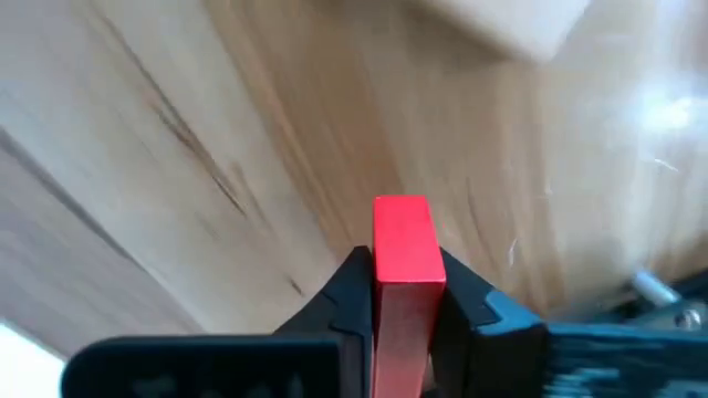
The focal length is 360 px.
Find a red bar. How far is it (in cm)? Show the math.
Position in the image: (406, 249)
Edges: (377, 296), (441, 297)
Size in the image = √((441 − 377)² + (297 − 296)²) = 64 px
True size ≈ 1.4 cm
Distance from the camera = focal length × true size / size in the image = 360 × 1.4 / 64 = 7.9 cm
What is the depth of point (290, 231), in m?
0.12
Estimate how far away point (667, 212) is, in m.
0.17
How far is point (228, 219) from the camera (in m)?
0.11
